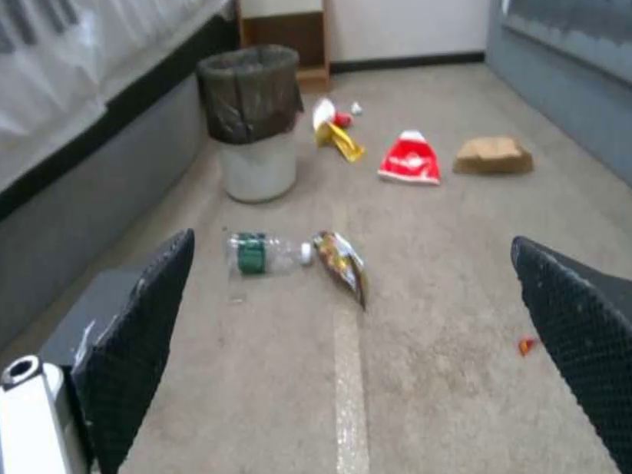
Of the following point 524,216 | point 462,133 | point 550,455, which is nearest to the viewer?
point 550,455

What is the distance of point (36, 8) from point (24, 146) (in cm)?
16.1

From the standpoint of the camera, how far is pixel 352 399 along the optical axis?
51.9cm

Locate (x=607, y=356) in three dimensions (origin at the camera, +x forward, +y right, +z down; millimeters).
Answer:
(82, 63, 19)

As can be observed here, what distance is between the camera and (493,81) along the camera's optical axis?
1679mm

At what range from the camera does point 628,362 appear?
0.08 metres

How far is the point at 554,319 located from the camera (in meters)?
0.10

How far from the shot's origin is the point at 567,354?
9.5 cm

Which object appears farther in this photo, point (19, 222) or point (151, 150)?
point (151, 150)

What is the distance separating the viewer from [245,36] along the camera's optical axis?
165.7 cm

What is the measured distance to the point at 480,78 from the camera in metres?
1.72

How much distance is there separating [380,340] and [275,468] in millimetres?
226

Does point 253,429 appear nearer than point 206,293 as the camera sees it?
Yes

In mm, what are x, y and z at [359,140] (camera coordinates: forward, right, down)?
(1248, 141, -238)

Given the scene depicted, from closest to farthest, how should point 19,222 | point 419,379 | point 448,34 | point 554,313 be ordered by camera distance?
point 554,313 < point 419,379 < point 19,222 < point 448,34

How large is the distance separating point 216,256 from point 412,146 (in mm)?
551

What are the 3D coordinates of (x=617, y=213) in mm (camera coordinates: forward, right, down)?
(815, 646, -38)

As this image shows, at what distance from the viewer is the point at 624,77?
898 millimetres

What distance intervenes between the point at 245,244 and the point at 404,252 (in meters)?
0.32

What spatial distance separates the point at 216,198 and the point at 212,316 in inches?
15.65

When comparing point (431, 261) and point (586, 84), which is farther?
point (586, 84)

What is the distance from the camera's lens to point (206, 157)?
1.24m

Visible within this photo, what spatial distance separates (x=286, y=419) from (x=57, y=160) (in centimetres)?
55.7
